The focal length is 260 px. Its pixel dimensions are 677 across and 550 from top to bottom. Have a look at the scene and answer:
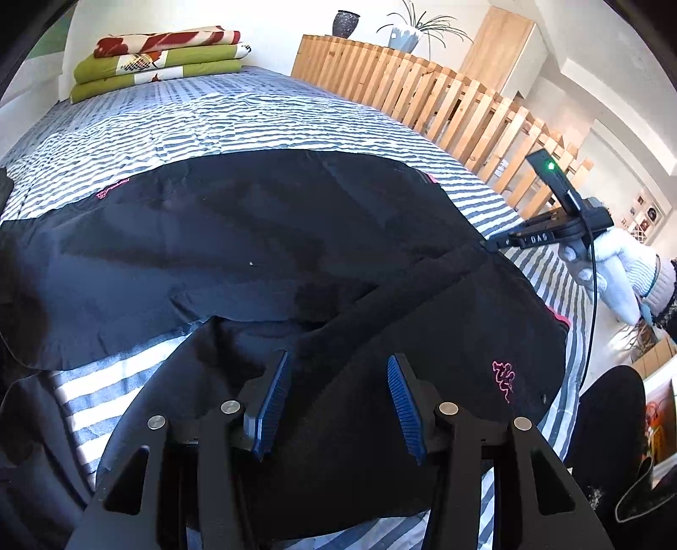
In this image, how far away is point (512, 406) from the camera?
0.161 meters

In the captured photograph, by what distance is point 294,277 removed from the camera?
6.98 inches

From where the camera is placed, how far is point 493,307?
0.752 feet

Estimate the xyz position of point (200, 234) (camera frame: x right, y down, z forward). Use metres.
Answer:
(-0.112, -0.041, 0.184)

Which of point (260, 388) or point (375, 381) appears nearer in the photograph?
point (260, 388)

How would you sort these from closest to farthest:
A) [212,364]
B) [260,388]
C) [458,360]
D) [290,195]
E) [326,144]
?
[260,388]
[212,364]
[458,360]
[290,195]
[326,144]

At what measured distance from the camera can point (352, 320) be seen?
0.163m

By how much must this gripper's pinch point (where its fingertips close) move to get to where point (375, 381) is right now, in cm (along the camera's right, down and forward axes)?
(2.0, 2.0, 1.0)

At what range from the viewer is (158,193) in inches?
7.87

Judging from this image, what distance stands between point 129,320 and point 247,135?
1.050 feet

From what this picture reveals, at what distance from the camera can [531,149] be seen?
1.431 ft

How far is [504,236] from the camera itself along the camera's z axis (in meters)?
0.291

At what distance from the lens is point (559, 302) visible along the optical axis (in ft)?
1.039

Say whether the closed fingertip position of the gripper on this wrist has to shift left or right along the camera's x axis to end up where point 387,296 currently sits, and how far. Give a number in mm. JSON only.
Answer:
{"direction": "right", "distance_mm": 35}

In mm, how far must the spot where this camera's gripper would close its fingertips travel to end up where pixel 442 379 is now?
80

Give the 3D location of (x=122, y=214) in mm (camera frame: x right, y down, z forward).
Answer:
(-202, -66, 171)

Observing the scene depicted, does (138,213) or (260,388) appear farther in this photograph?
(138,213)

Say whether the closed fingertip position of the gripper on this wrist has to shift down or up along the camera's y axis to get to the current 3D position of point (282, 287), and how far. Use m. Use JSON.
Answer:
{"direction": "up", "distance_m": 0.034}

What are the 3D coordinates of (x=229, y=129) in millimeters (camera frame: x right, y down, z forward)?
(-174, -248, 330)

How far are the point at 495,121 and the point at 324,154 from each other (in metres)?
0.495

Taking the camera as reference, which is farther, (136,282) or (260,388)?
(136,282)

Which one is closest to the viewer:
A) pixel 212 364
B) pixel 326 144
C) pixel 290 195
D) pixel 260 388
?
pixel 260 388

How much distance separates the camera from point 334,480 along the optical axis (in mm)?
95

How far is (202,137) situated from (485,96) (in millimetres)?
653

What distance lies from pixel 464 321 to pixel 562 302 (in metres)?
0.304

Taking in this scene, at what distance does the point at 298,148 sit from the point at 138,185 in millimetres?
221
